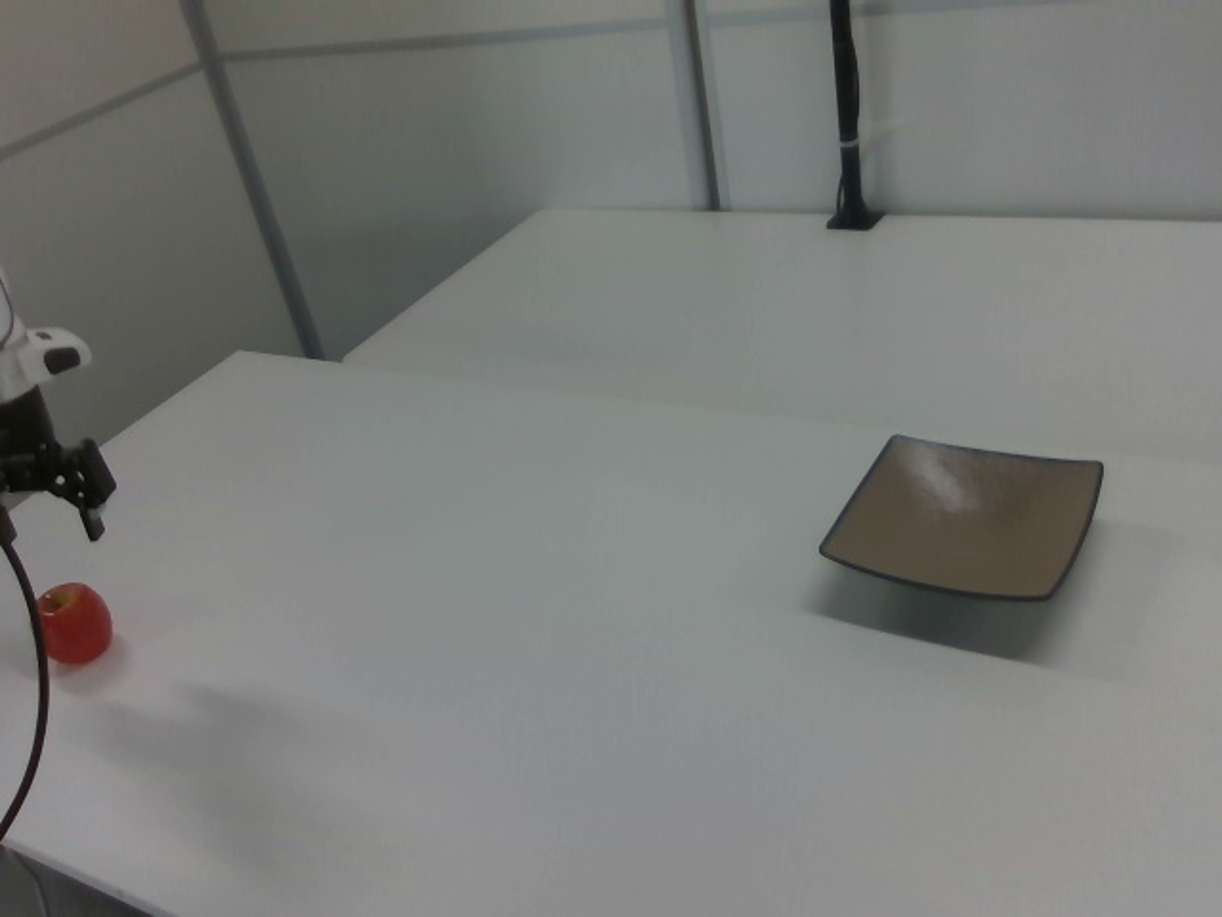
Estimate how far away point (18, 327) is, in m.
1.055
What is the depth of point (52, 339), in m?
1.087
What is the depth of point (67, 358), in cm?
108.6
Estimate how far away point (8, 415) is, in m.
1.062
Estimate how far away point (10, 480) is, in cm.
111.9
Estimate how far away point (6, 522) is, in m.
1.161
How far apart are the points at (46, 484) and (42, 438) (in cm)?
4.8
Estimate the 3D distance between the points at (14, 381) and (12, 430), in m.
0.049
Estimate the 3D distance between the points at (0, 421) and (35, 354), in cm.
6.8
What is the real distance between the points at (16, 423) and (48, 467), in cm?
5.8
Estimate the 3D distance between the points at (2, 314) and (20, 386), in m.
0.095
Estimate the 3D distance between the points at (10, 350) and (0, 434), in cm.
8.1
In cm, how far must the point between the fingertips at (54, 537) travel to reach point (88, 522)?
5.4
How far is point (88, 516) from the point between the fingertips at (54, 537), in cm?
5.5
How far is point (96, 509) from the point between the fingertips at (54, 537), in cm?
6.4
